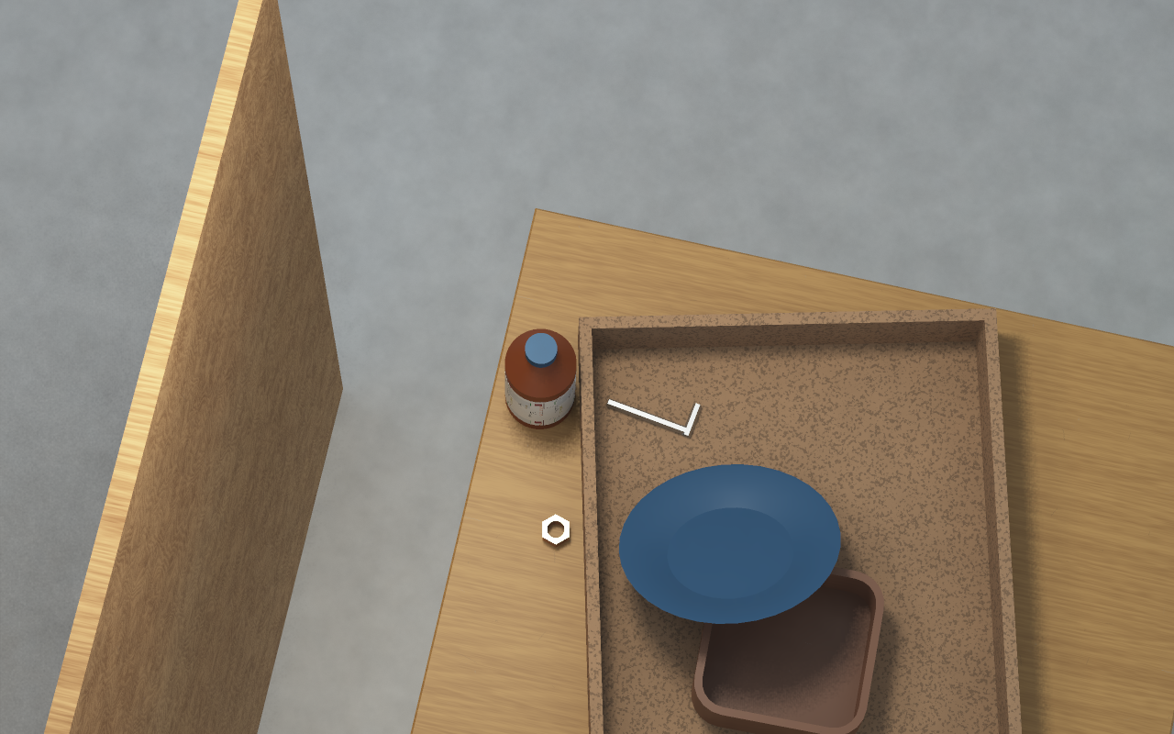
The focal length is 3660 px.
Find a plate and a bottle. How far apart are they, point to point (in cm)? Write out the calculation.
Plate: pixel (729, 543), depth ≈ 345.3 cm
Bottle: pixel (540, 378), depth ≈ 341.9 cm
Gap in the image plane ≈ 23.6 cm
Depth gap = 345.3 - 341.9 = 3.4 cm
Total distance = sqrt(gap in the image plane^2 + depth gap^2) = sqrt(23.6^2 + 3.4^2) = 23.8 cm
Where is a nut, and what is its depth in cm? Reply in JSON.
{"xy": [553, 521], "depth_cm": 350.8}
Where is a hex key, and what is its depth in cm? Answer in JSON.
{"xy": [659, 420], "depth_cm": 353.9}
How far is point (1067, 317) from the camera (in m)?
4.517
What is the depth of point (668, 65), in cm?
459.8
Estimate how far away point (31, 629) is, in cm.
438.5
